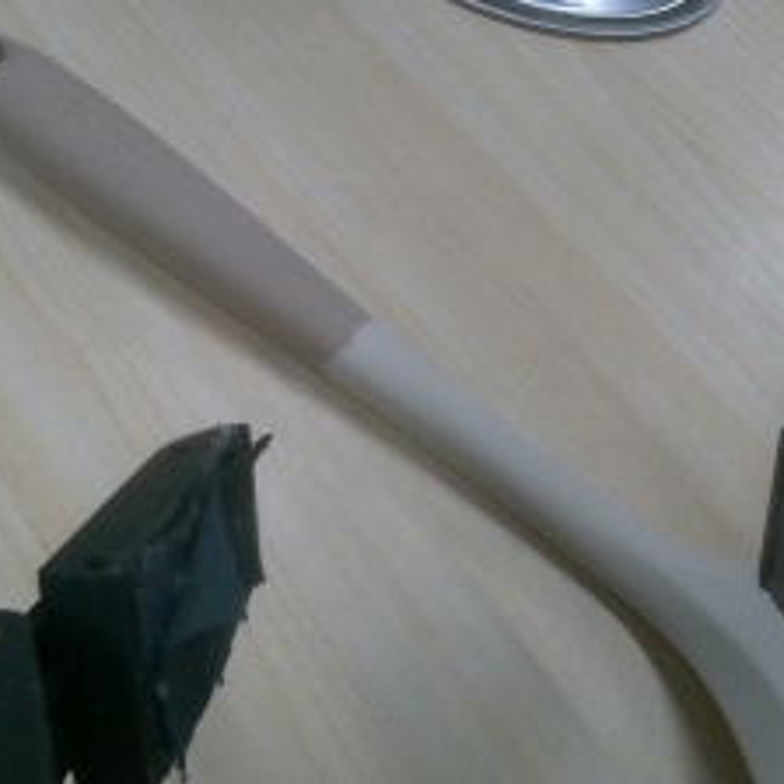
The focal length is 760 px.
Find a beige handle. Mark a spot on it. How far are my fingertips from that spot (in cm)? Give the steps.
Where the fingertips would meet: at (499, 464), depth ≈ 11.2 cm
Beige handle: at (92, 152), depth ≈ 16.4 cm
Forward = object depth - fingertip depth = 16.4 - 11.2 = 5.2 cm
Right of the fingertips ≈ -8.4 cm
Down from the fingertips ≈ -6.4 cm
Straight-line distance = √(forward² + right² + down²) = √(5.2² + (-8.4)² + (-6.4)²) = 11.8 cm
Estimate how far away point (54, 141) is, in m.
0.16
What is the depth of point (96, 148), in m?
0.16
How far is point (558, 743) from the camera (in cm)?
13.5
